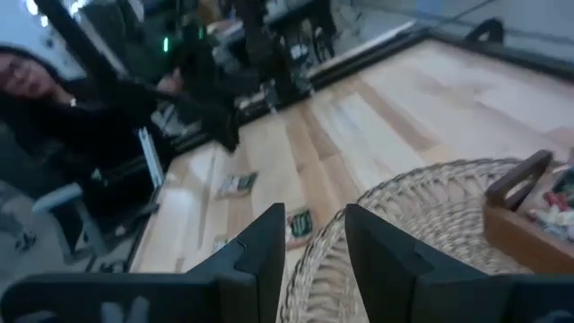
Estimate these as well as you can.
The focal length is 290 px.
How much further along its pointing direction must the tool tip go to reach the level of the wooden tray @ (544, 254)? Round it. 3 inches
How far must the end effector travel sideways and vertically to aim directly at the wooden tray? Round it. 7 inches to the right, 3 inches down
